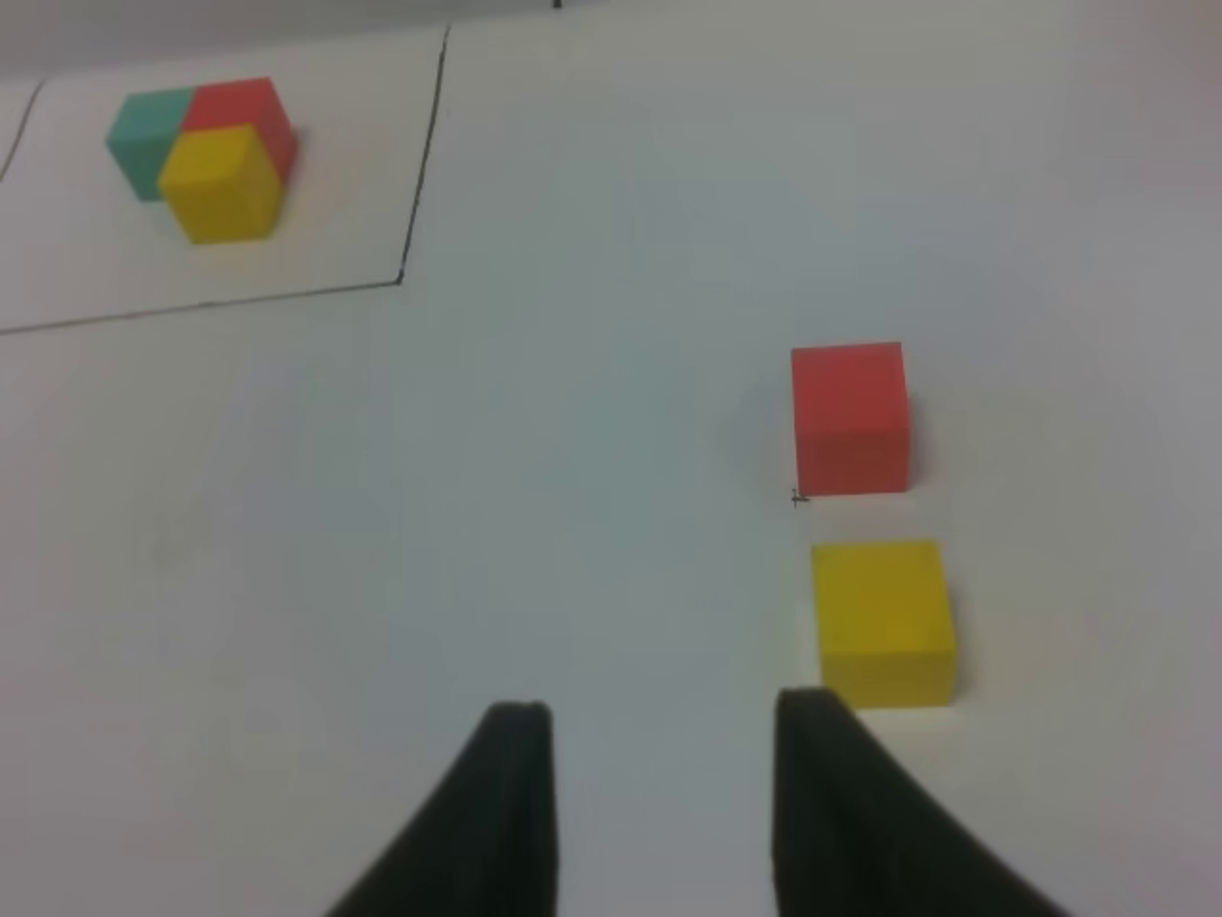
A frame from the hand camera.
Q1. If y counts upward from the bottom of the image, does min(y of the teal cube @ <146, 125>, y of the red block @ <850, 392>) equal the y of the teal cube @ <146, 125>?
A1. No.

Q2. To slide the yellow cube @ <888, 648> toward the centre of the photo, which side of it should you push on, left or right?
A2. Right.

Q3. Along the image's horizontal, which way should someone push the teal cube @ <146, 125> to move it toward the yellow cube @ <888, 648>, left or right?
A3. Right.

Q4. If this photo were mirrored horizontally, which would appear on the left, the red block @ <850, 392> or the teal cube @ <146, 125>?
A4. The red block.

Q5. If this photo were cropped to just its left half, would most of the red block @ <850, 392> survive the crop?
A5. No.

